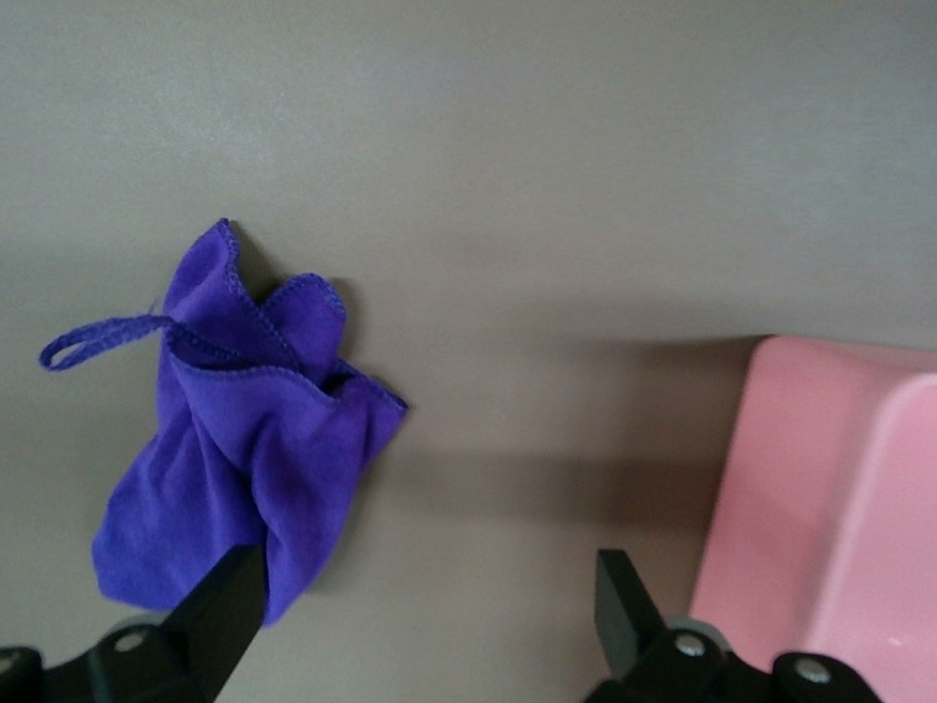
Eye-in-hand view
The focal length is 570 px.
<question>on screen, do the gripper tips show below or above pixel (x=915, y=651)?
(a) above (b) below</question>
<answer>a</answer>
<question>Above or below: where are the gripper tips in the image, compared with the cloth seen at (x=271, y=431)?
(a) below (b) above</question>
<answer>a</answer>
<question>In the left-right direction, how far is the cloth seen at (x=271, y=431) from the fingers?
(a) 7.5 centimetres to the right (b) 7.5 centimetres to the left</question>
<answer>b</answer>
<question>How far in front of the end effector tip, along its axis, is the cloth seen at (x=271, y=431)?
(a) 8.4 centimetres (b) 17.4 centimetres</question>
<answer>a</answer>
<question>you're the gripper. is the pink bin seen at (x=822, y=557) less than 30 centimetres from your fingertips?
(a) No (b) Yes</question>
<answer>b</answer>
